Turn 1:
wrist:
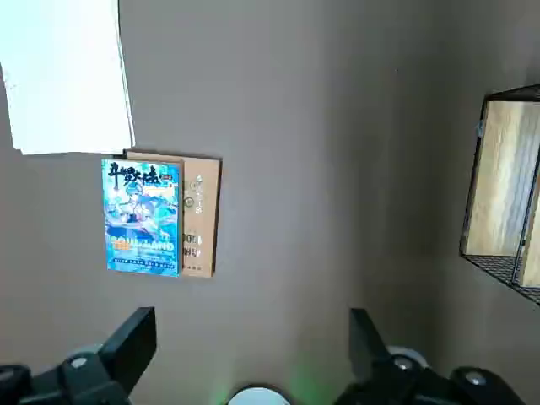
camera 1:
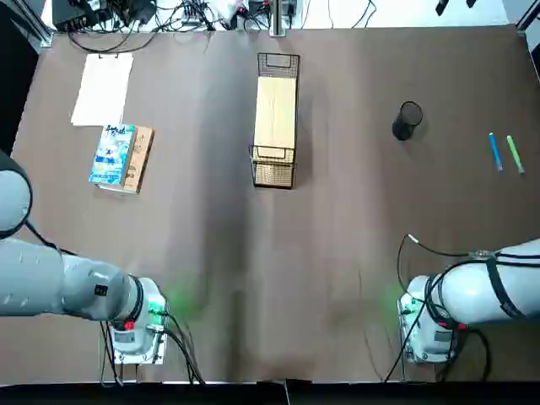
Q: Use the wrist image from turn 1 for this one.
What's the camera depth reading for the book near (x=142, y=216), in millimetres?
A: 600mm
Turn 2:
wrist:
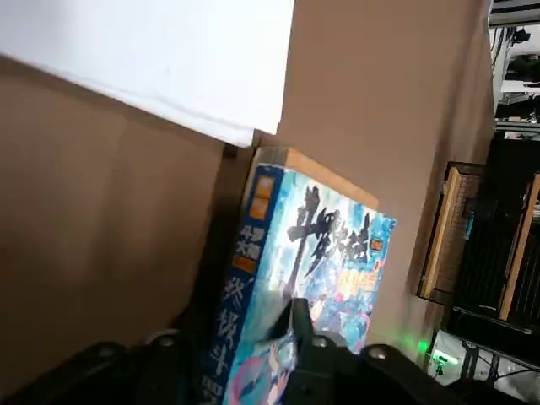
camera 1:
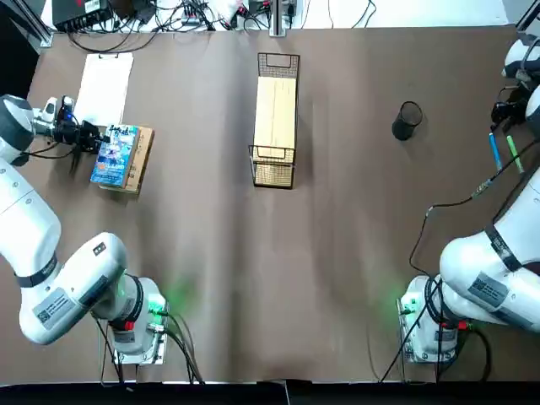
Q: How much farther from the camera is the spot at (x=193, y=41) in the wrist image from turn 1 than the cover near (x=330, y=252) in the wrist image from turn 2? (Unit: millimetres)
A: 406mm
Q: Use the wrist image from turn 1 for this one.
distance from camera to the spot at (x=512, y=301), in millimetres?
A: 656mm
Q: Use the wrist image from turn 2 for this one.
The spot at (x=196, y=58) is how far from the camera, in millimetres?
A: 127mm
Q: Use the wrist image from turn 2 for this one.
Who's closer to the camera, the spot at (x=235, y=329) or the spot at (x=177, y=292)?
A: The spot at (x=235, y=329)
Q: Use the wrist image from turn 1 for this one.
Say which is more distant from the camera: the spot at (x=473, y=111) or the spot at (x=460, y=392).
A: The spot at (x=473, y=111)
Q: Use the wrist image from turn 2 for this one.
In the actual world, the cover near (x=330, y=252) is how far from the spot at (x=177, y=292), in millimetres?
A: 75mm
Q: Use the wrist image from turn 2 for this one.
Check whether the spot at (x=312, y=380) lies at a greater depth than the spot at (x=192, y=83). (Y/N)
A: N
